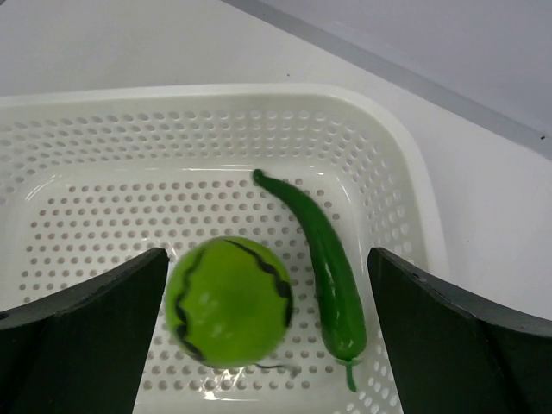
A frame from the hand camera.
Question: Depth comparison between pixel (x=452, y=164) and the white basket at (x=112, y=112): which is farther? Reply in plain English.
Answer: Pixel (x=452, y=164) is the more distant one.

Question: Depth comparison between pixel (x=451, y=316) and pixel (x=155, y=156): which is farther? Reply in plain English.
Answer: Pixel (x=155, y=156) is the more distant one.

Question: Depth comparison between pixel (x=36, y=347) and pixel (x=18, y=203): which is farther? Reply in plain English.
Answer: Pixel (x=18, y=203) is the more distant one.

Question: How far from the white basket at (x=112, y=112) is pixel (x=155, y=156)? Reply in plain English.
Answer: I'd say 0.057 metres.

